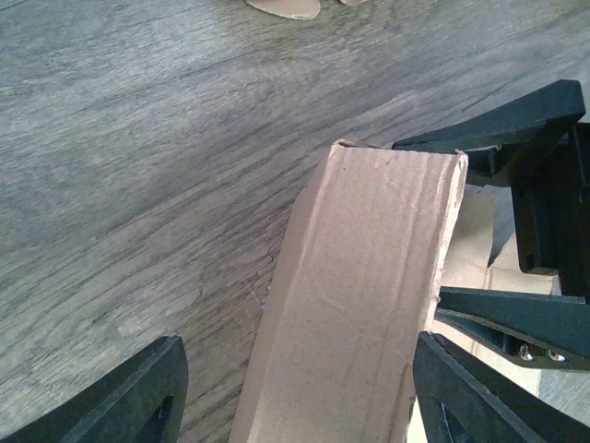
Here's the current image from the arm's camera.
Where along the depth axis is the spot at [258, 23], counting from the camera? The spot at [258, 23] sits about 0.235 meters away.
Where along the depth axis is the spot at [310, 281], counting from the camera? The spot at [310, 281] sits about 0.121 meters away.
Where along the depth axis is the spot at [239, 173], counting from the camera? The spot at [239, 173] sits about 0.218 meters away.
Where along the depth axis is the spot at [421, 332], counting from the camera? The spot at [421, 332] sits about 0.092 meters away.
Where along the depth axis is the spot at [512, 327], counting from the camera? The spot at [512, 327] sits about 0.127 meters away.
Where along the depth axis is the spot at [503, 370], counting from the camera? The spot at [503, 370] sits about 0.240 meters away.
